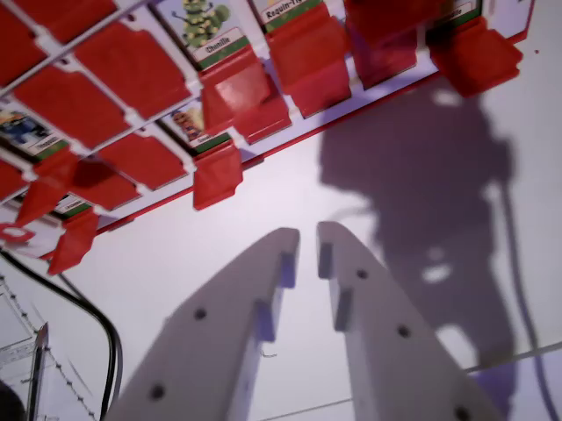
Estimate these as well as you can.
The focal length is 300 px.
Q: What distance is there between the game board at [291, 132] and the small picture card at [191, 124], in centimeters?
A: Around 5.0 cm
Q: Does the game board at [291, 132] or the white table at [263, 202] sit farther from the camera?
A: The white table
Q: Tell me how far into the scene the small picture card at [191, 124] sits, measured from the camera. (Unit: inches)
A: Around 6.0 in
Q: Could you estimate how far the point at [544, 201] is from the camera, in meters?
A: Around 0.163 m
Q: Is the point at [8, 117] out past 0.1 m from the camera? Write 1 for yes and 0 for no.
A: 1
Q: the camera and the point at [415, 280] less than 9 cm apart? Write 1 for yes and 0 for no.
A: 0
